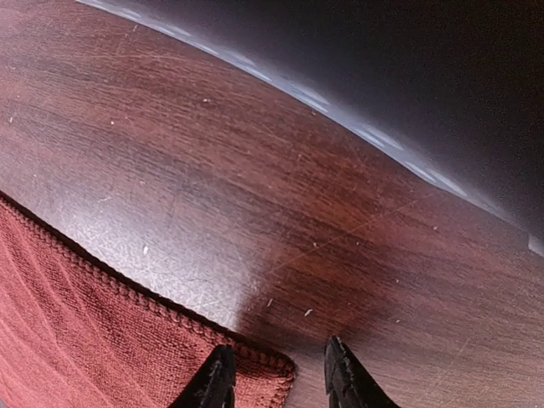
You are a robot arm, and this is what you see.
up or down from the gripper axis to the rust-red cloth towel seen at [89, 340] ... down
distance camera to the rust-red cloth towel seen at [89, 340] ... 11.3 centimetres
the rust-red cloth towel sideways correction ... 9.6 centimetres to the left
